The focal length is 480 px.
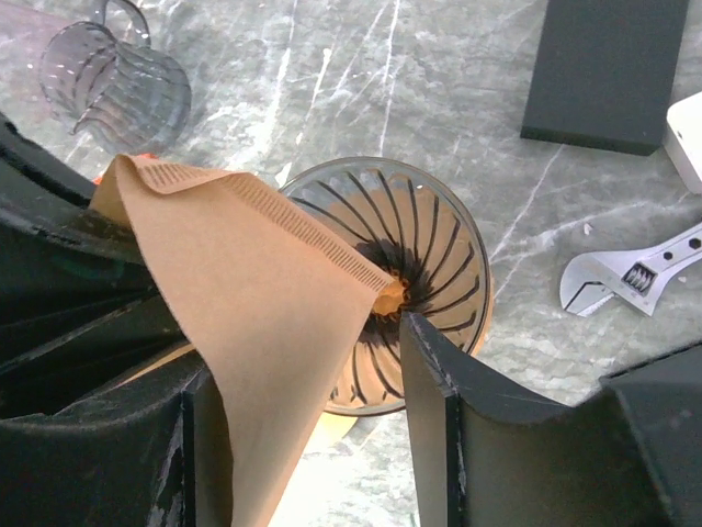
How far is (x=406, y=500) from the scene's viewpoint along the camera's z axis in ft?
1.22

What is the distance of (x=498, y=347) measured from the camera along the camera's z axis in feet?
1.25

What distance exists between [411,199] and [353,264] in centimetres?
6.0

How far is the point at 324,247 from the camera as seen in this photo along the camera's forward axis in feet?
0.51

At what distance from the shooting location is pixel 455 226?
0.659 ft

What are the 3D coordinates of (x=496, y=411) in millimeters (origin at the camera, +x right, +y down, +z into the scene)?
(21, 22, 70)

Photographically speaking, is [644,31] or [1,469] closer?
[1,469]

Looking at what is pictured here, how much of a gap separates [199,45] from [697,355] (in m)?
0.51

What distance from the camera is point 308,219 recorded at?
14.9cm

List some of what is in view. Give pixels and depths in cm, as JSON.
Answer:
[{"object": "black block", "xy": [602, 71], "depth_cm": 36.1}, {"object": "dripper", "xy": [420, 269], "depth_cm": 25.2}, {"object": "red-handled wrench", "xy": [646, 269], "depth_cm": 35.3}, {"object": "filter", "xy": [252, 286], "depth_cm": 12.4}]

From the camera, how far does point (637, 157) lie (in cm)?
37.4

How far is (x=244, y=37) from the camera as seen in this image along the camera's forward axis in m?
0.46

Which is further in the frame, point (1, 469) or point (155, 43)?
point (155, 43)

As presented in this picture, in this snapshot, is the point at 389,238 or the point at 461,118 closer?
the point at 389,238

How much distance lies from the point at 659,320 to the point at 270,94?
382 mm

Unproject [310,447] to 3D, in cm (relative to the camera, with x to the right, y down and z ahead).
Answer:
(-3.4, 15.6, 40.4)

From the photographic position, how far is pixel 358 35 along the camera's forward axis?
1.431 feet
